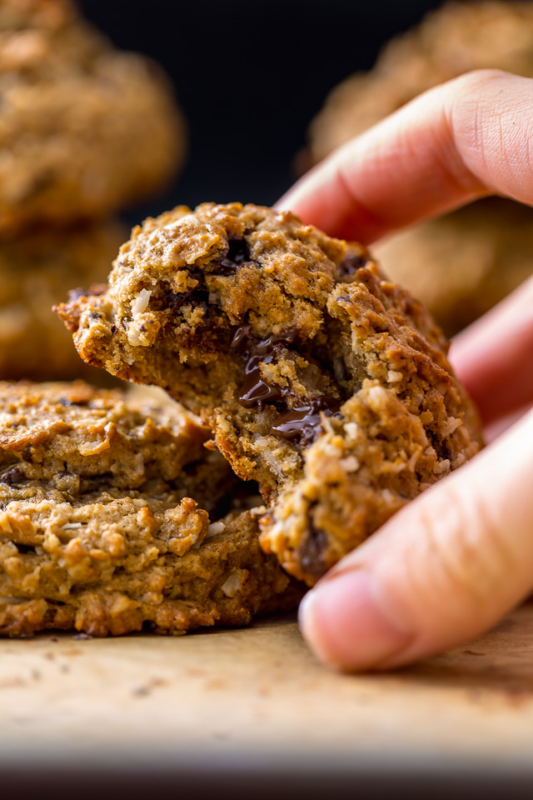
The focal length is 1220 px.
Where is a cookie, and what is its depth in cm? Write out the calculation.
Position in the image: (285, 367)
Opposite edges: (132, 237), (428, 483)
Span in the image = √((428 − 132)² + (483 − 237)²) = 385 px
Real span ≈ 6.3 cm
Depth = focal length × real span / span in the image = 1220 × 6.3 / 385 = 20.0 cm
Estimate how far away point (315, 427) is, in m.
0.190
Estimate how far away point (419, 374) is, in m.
0.199
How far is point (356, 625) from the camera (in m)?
0.171
